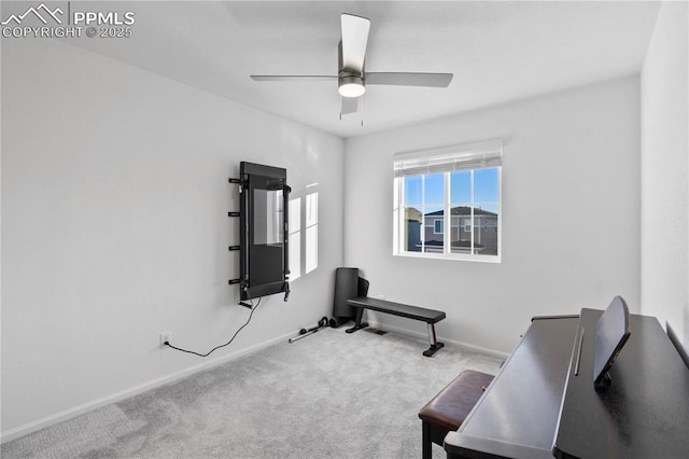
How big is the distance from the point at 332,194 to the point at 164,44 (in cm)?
262

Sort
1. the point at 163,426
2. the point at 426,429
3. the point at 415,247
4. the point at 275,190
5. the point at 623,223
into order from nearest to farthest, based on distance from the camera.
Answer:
the point at 426,429
the point at 163,426
the point at 623,223
the point at 275,190
the point at 415,247

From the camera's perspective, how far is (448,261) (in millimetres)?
3852

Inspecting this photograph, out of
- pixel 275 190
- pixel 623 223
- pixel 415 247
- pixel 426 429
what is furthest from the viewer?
pixel 415 247

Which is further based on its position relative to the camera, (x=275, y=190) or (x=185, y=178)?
(x=275, y=190)

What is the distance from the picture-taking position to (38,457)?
1.94 m

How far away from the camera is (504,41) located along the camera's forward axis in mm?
2287

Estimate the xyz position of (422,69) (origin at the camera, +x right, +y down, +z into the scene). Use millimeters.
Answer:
(610, -1248, 2668)

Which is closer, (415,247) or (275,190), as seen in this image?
(275,190)

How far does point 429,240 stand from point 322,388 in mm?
2175

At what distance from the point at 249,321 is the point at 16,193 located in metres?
2.12

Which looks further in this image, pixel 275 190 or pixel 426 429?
pixel 275 190

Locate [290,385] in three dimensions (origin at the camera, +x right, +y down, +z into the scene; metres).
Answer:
(-0.45, 1.28, 2.80)

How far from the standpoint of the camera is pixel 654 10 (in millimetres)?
1947

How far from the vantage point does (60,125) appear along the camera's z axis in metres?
2.30

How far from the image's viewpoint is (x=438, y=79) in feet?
7.16

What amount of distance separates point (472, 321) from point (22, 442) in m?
3.70

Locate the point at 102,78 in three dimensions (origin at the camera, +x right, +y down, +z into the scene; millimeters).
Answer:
(-1763, -1103, 2492)

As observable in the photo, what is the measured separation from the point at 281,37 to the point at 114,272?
2.08 m

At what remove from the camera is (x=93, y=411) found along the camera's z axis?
2424 mm

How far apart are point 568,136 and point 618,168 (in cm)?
48

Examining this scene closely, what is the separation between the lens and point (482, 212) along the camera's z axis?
3695 mm

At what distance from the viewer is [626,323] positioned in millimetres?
1090
